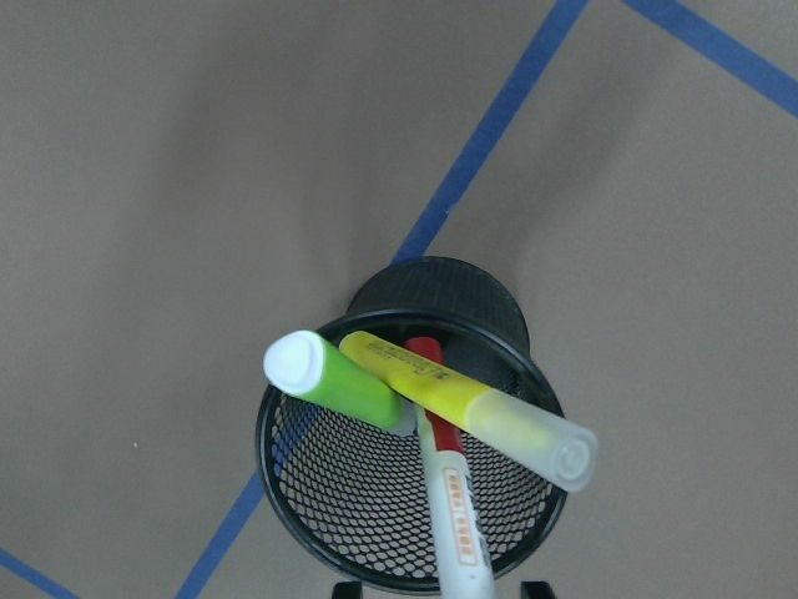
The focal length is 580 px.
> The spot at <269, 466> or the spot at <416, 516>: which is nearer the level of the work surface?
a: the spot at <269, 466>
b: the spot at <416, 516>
b
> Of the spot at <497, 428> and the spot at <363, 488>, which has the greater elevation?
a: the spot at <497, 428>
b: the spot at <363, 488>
a
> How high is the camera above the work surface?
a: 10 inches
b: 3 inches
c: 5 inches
a
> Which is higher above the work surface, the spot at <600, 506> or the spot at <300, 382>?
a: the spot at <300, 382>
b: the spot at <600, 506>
a
